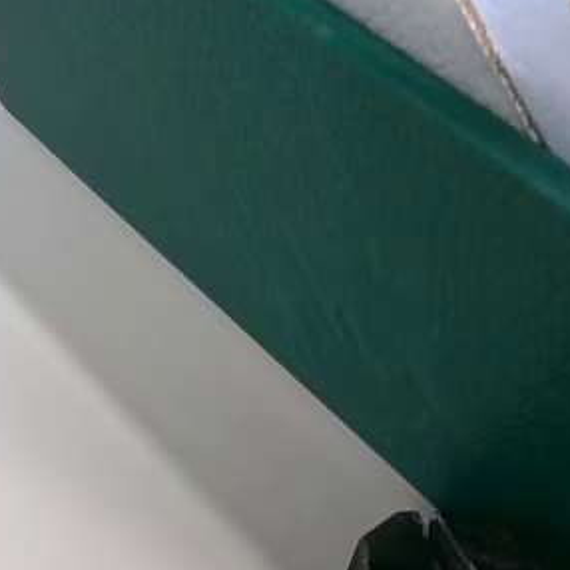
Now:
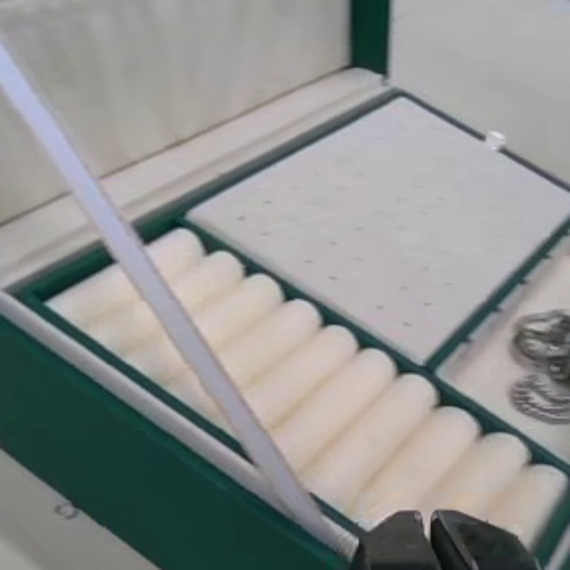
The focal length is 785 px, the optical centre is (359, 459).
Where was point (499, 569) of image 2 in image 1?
on the gripper
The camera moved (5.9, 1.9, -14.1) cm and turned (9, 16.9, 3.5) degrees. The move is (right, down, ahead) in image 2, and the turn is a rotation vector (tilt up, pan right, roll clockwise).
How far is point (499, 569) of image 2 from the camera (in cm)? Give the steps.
In image 1: it moves with the camera, so can't triangulate
Estimated depth ≈ 7.6 cm
